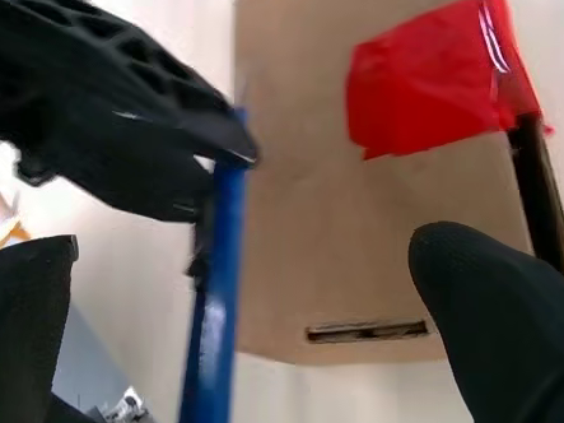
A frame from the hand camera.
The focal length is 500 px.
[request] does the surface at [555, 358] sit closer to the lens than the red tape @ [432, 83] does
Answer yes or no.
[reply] Yes
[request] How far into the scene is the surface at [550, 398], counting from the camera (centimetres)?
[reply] Approx. 6.7 centimeters
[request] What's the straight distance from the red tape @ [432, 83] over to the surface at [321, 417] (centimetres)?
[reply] Approx. 12.8 centimeters
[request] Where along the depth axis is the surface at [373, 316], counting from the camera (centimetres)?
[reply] Approx. 14.3 centimeters
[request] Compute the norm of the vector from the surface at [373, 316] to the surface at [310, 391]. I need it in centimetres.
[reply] Approx. 7.5 centimeters
